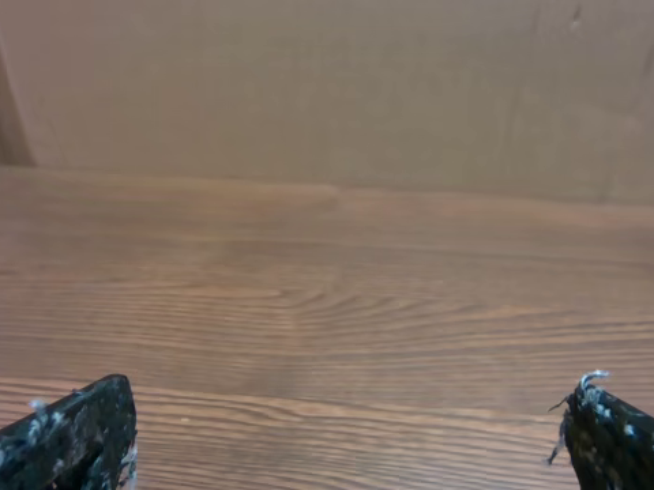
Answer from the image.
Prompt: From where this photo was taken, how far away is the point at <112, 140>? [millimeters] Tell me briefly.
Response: From where the picture was taken, the point at <112, 140> is about 641 mm away.

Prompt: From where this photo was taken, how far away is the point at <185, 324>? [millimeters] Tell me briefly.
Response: From where the picture was taken, the point at <185, 324> is about 371 mm away.

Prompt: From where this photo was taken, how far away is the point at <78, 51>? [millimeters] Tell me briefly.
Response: From where the picture was taken, the point at <78, 51> is about 587 mm away.

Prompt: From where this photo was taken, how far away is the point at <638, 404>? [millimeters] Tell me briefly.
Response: From where the picture was taken, the point at <638, 404> is about 293 mm away.

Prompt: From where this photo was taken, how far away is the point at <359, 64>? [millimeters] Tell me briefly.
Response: From where the picture was taken, the point at <359, 64> is about 549 mm away.

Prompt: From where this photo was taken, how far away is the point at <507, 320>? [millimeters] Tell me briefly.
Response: From where the picture was taken, the point at <507, 320> is about 372 mm away.

